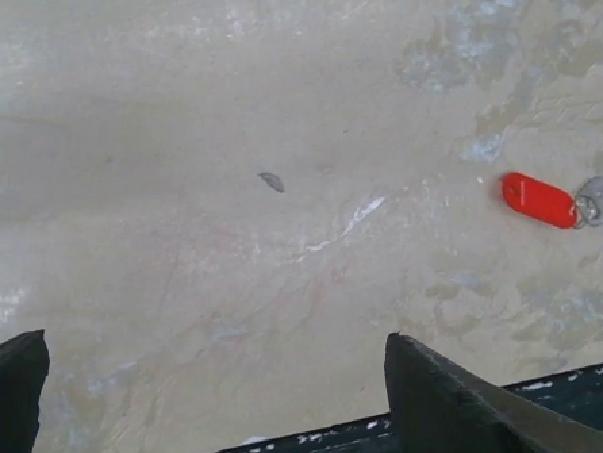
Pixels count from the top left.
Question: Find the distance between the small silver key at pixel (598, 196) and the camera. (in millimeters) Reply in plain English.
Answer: From the viewpoint of this photo, the small silver key at pixel (598, 196) is 316 mm away.

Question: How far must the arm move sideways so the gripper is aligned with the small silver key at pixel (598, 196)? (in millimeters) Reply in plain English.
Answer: Compared with the fingertips, the small silver key at pixel (598, 196) sits off to the side by 201 mm right.

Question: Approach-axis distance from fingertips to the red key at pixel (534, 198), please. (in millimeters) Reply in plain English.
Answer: The gripper's remaining advance to be level with the red key at pixel (534, 198) is 139 mm.

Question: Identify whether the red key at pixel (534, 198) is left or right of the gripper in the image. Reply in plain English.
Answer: Aligning the TCP with the red key at pixel (534, 198) requires a shift to the right.

